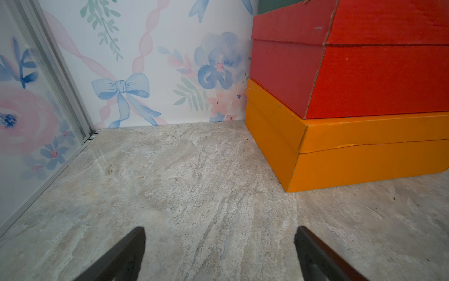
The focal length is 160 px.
How far forward of the tool tip is the bottom orange shoebox, along the tool axis? [cm] Reply in plain English.
Approximately 12.6 cm.
How far laterally do the gripper fingers have to travel to be aligned with the bottom orange shoebox? [cm] Reply in plain English.
Estimate: 13.7 cm to the right.
